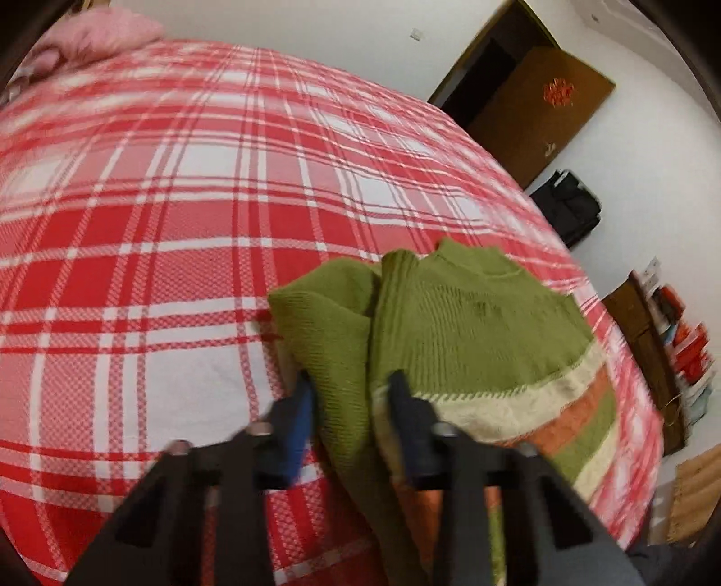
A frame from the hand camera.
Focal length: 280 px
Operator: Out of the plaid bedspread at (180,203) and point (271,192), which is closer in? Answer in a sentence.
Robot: The plaid bedspread at (180,203) is closer.
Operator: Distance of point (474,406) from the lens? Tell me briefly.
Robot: 5.3 inches.
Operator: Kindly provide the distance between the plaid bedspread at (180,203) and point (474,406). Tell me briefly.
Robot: Straight line: 8.3 inches.
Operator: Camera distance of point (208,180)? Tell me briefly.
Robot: Depth: 6.2 inches.
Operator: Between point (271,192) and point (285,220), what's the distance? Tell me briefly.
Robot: ~1.2 inches
